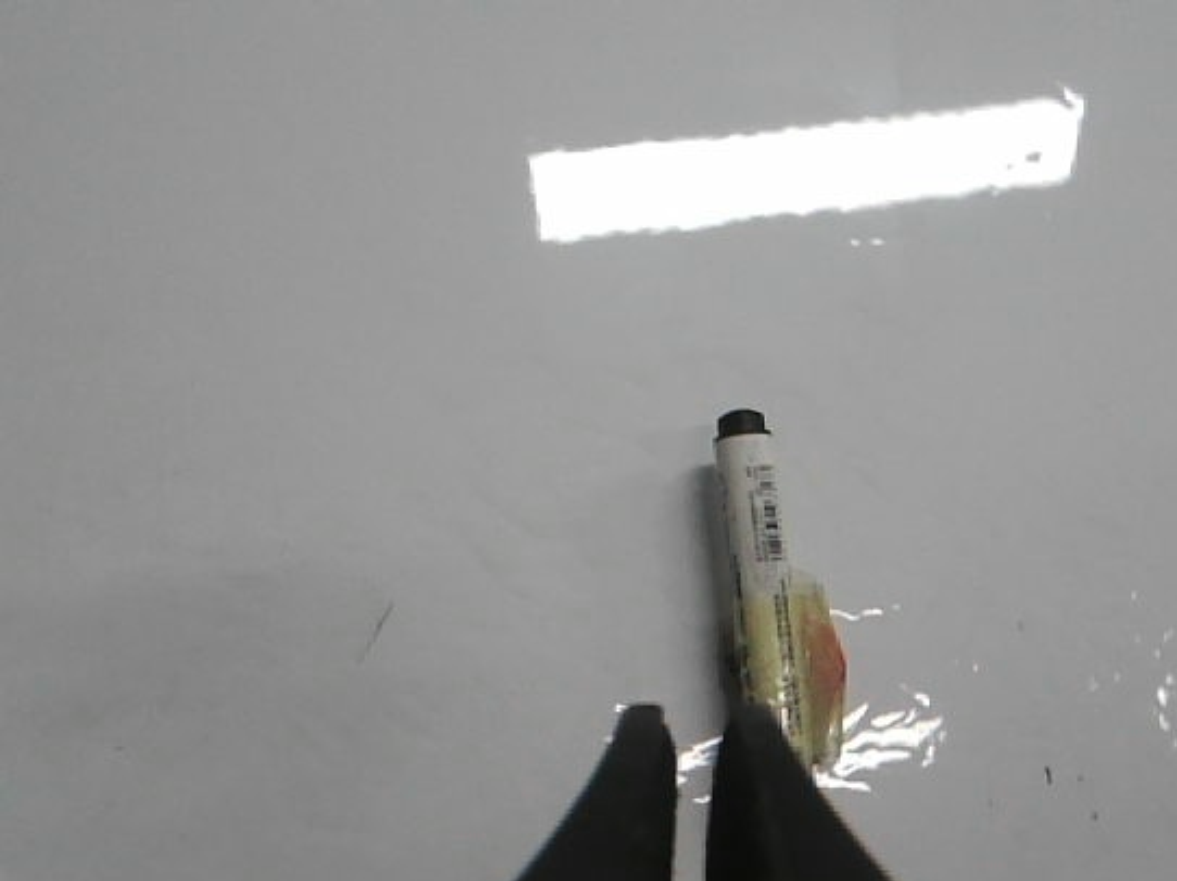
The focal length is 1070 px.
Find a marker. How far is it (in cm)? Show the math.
Position in the image: (789, 656)
Opposite edges: (739, 412), (810, 765)
Size in pixels = √((810 - 739)² + (765 - 412)²) = 360 px
Real size ≈ 9.2 cm
Depth = focal length · real size / size in pixels = 1070 · 9.2 / 360 = 27.3 cm
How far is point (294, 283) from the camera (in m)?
0.292
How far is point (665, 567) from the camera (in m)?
0.294
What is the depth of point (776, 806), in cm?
9.0
